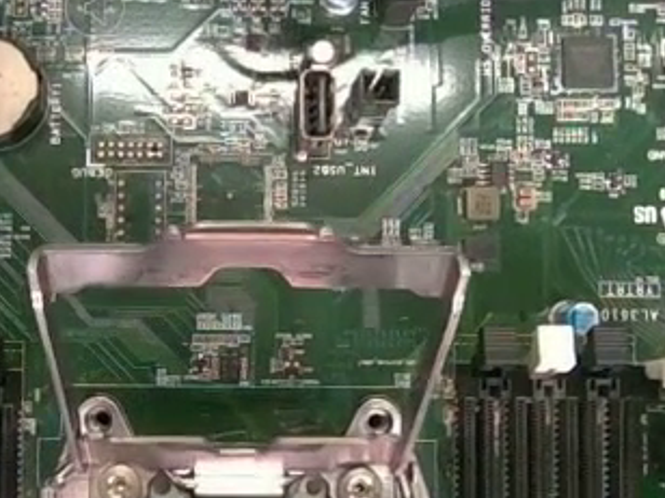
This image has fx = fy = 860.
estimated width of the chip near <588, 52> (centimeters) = 1.1
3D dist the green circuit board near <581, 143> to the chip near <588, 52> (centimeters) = 1.9
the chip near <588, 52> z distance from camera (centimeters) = 17.6
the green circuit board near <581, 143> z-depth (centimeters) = 17.5
